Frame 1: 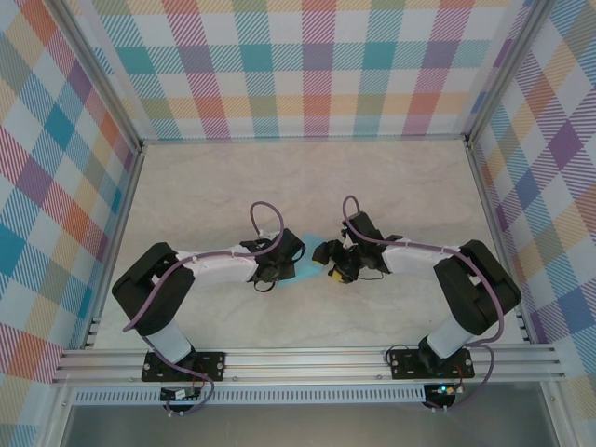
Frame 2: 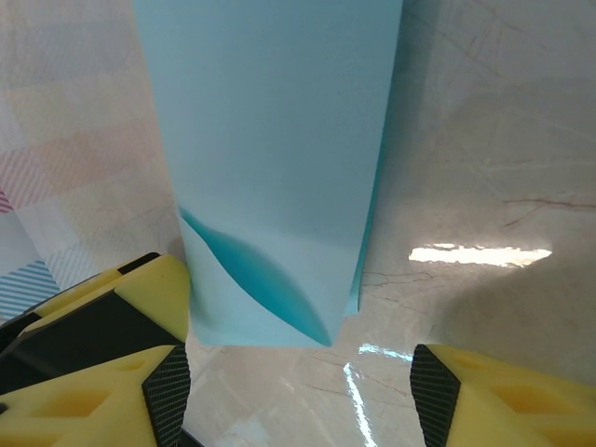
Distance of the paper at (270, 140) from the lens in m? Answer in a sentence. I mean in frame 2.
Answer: The z-distance from the camera to the paper at (270, 140) is 0.104 m.
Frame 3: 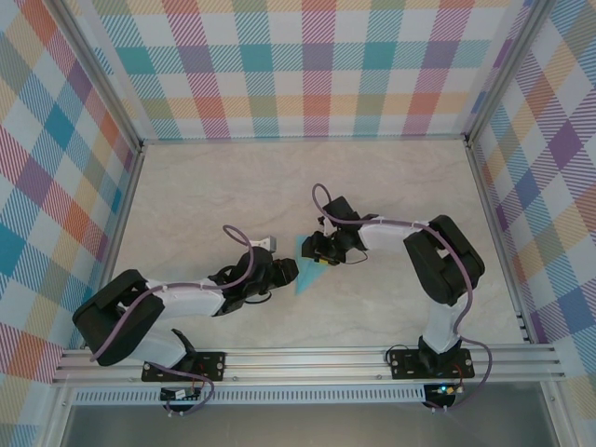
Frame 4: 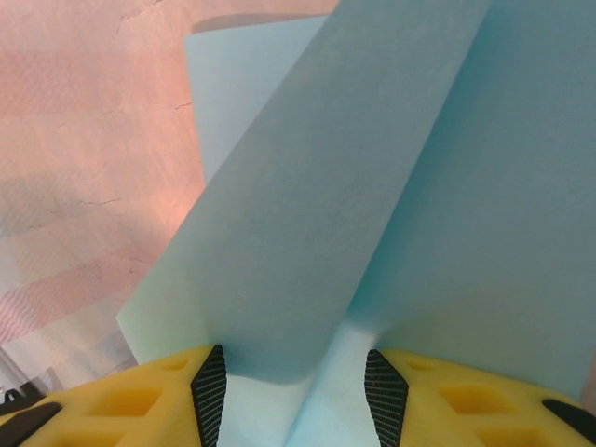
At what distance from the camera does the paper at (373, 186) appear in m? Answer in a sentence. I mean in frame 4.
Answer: The paper at (373, 186) lies at roughly 0.067 m from the camera.
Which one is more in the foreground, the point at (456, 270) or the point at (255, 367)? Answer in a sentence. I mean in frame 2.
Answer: Between the point at (456, 270) and the point at (255, 367), the one closer to the camera is the point at (456, 270).
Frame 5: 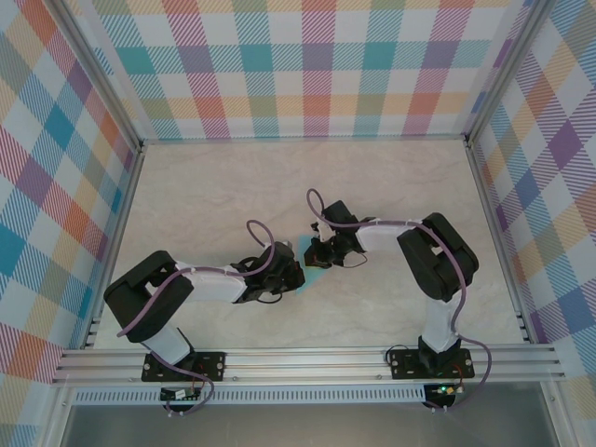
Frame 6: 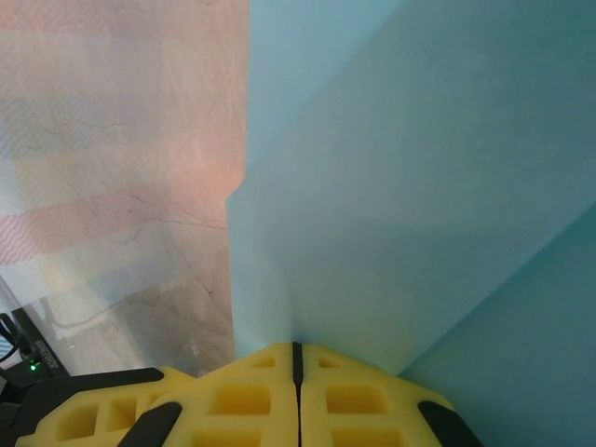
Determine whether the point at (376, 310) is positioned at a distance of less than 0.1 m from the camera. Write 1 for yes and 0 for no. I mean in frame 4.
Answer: 1
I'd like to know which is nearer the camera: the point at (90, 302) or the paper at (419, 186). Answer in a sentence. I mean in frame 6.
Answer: Between the point at (90, 302) and the paper at (419, 186), the one more in the foreground is the paper at (419, 186).
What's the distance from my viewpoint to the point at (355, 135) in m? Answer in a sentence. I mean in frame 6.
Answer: The depth of the point at (355, 135) is 0.065 m.
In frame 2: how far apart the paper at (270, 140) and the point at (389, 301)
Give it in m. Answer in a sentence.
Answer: The paper at (270, 140) and the point at (389, 301) are 0.057 m apart.
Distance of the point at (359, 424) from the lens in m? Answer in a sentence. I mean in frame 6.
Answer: The distance from the camera to the point at (359, 424) comes out to 0.056 m.
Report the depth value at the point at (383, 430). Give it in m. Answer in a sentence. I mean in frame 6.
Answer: The range from the camera to the point at (383, 430) is 0.056 m.
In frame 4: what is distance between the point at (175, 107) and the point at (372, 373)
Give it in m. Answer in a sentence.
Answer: In the real scene, the point at (175, 107) and the point at (372, 373) are separated by 0.091 m, point to point.
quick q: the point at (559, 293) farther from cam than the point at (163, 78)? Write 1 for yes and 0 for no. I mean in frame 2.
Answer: 0
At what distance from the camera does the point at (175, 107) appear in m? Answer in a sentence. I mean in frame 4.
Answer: The depth at the point at (175, 107) is 0.106 m.
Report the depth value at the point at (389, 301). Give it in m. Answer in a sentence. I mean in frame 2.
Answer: The estimated depth of the point at (389, 301) from the camera is 0.103 m.
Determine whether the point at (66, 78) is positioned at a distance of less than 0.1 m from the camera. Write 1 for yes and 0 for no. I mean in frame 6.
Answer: 0
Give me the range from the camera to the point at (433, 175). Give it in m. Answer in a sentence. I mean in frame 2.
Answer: The point at (433, 175) lies at roughly 0.078 m from the camera.
